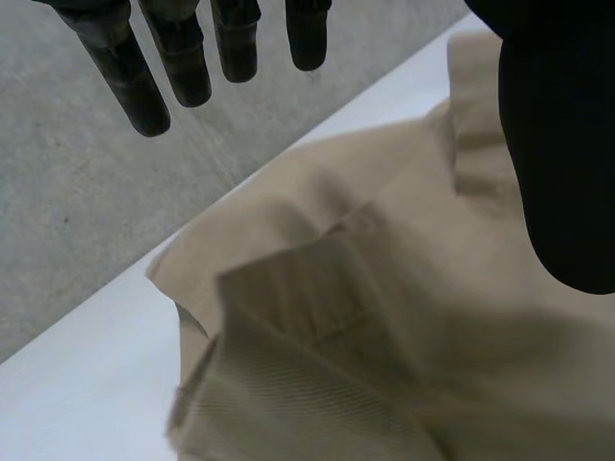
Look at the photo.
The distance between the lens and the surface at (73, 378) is 40.9 cm.
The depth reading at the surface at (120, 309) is 49.2 cm.
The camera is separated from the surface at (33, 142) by 54.3 cm.
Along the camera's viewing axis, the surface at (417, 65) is 69.0 cm out.
